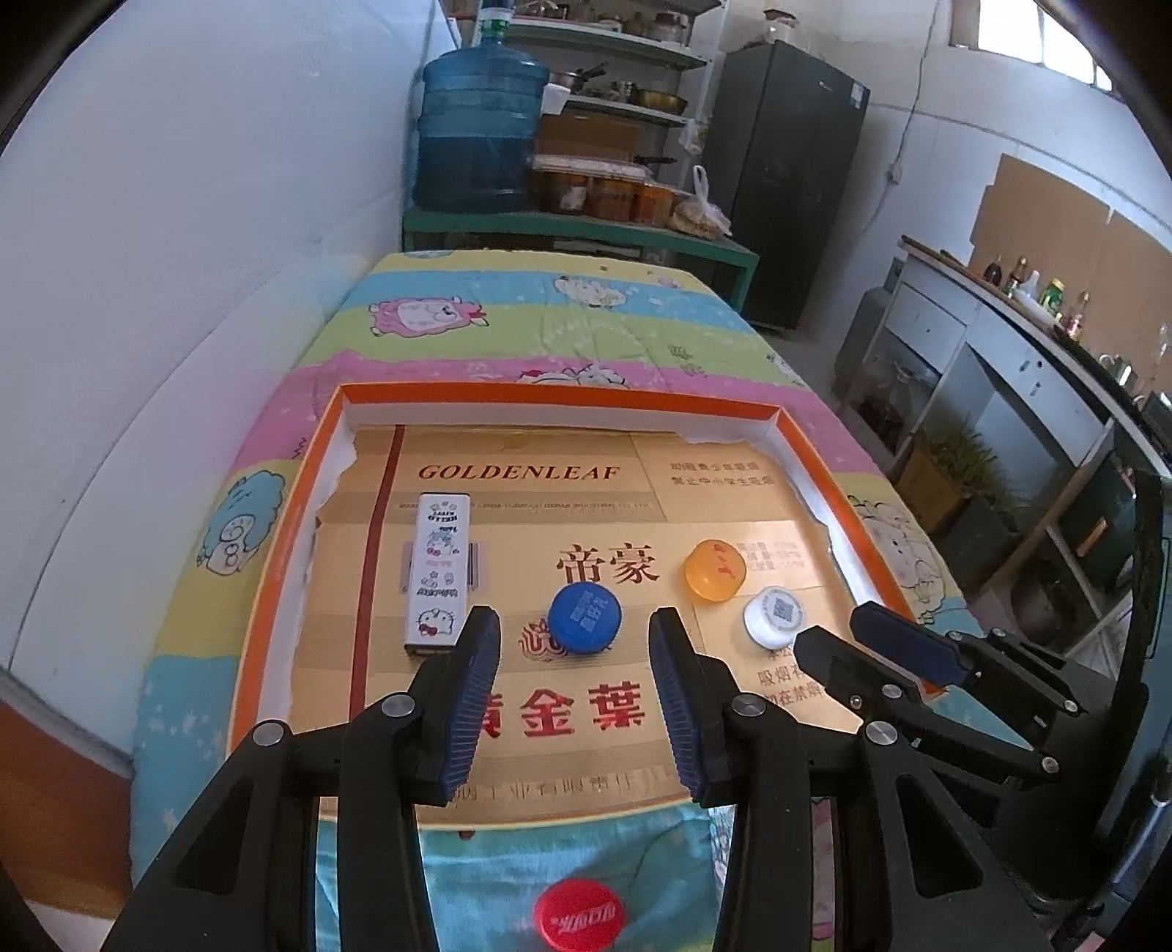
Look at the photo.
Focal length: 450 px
[INFO] width of the blue cap in scene: 30mm.
[INFO] the blue cap at x=584, y=613–the small box at x=437, y=589 distance: 61mm.
